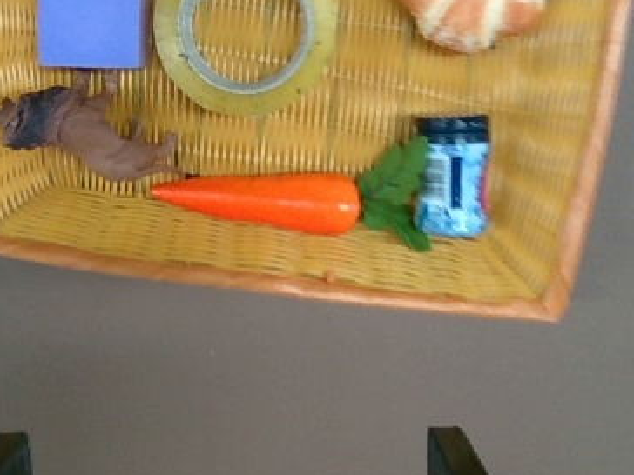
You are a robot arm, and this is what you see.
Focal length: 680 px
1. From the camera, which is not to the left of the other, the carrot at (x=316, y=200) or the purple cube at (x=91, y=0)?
the carrot
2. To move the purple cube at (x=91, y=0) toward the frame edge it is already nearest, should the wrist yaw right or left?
right
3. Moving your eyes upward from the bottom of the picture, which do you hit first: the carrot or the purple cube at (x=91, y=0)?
the carrot
